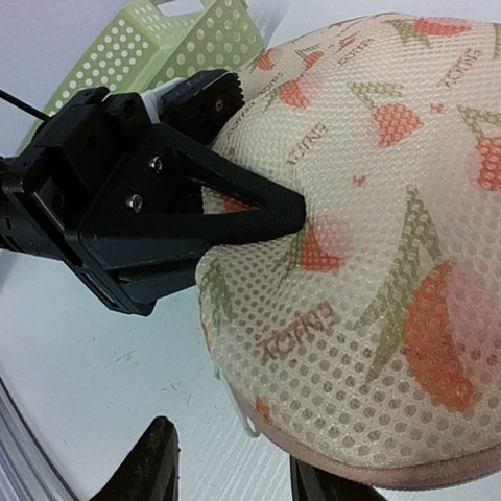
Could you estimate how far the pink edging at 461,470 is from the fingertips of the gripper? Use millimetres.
63 millimeters
